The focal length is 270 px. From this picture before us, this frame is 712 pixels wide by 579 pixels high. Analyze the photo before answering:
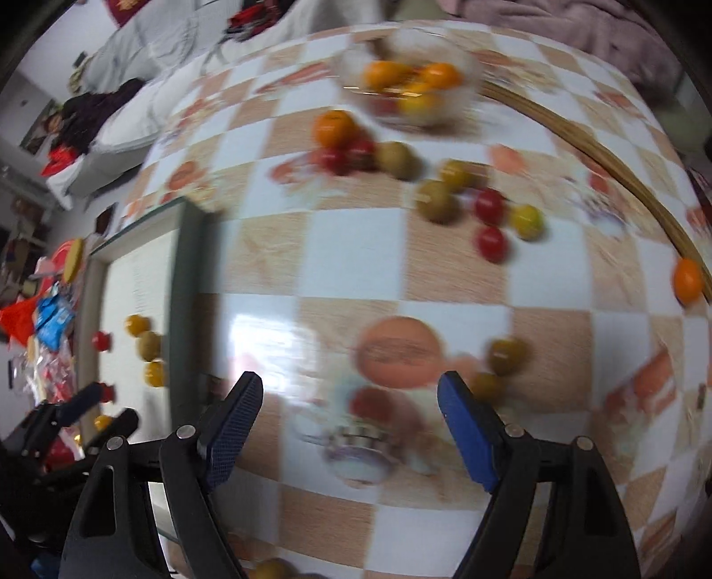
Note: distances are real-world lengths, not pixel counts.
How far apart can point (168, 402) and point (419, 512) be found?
175 millimetres

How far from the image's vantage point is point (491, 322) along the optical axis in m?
0.14

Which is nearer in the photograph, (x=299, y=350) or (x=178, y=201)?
(x=299, y=350)

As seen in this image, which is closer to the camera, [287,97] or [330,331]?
[330,331]

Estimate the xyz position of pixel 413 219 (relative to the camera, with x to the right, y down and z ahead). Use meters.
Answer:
(0.041, -0.055, 0.168)

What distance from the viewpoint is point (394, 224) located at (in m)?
0.17

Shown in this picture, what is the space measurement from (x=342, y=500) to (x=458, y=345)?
0.393 ft

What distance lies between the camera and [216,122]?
0.854 feet

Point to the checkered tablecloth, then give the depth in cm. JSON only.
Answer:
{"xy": [356, 250], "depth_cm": 17.3}

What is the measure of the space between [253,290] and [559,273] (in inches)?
8.18

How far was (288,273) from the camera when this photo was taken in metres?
0.18

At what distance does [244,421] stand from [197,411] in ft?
0.38

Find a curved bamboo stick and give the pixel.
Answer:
(623, 178)

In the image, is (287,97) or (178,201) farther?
(287,97)

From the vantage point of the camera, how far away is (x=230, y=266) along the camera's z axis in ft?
0.64

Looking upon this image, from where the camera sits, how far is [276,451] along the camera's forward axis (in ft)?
0.52

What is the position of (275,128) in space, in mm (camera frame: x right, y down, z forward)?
(-74, -174, 224)

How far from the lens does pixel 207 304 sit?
195 mm

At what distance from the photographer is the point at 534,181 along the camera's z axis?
0.497ft

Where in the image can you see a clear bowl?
(414, 89)

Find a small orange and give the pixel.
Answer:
(686, 279)
